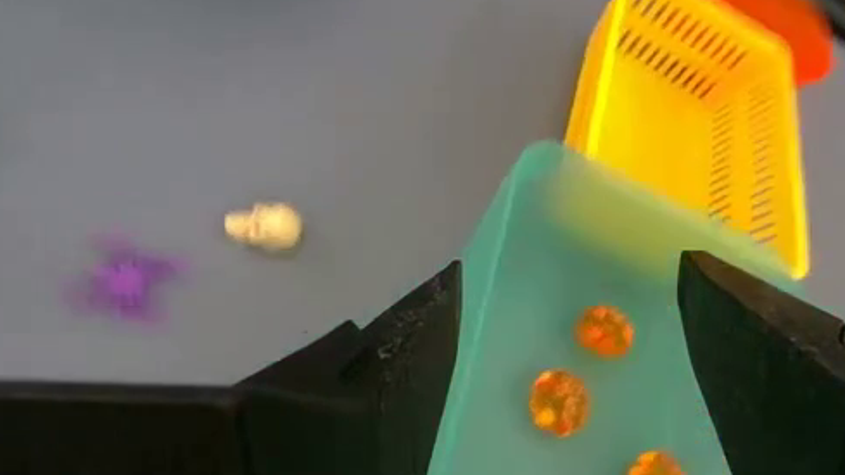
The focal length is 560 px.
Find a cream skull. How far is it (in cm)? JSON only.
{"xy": [266, 225], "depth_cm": 19.3}
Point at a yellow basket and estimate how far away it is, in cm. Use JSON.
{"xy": [719, 97], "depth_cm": 34.6}
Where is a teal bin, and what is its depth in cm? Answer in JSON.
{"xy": [579, 294], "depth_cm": 24.9}
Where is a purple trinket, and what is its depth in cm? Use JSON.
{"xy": [125, 278], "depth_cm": 17.4}
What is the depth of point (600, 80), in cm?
23.9
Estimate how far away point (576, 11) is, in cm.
34.6
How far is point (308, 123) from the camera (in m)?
0.231
